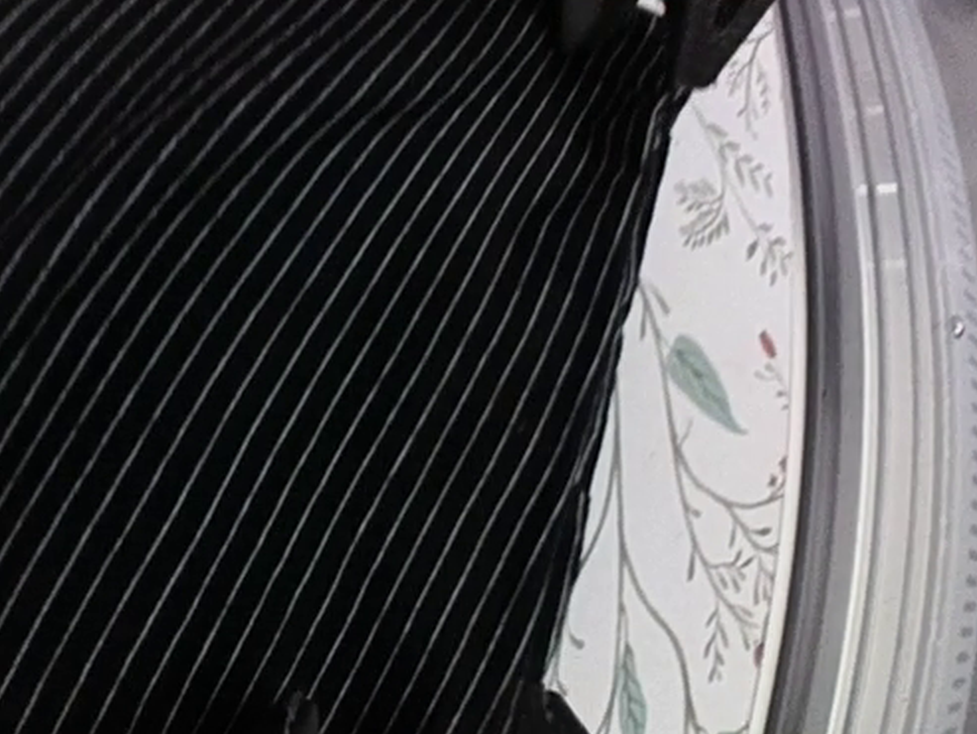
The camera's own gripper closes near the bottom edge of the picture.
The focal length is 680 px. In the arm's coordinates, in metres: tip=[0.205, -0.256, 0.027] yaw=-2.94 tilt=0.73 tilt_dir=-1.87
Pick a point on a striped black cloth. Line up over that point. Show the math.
Striped black cloth: pixel (218, 233)
Going straight down, the gripper lands at: (377, 687)
Gap right in the picture ≈ -0.030 m
Gap up in the picture ≈ 0.079 m
Picture right, in the arm's axes = (cos(yaw), sin(yaw)) = (cos(-2.94), sin(-2.94)) = (-0.980, -0.200)
Picture up, in the arm's axes = (-sin(yaw), cos(yaw)) = (0.200, -0.980)
Move = gap right × picture right + gap up × picture up = -0.030 × (-0.980, -0.200) + 0.079 × (0.200, -0.980) = (0.045, -0.071) m
New position = tip + move = (0.205, -0.256) + (0.045, -0.071) = (0.250, -0.327) m
Distance to move = √(0.045² + (-0.071)²) = 0.084 m
Already lined up (within 0.02 m)? 0.084 ≥ 0.02, so no
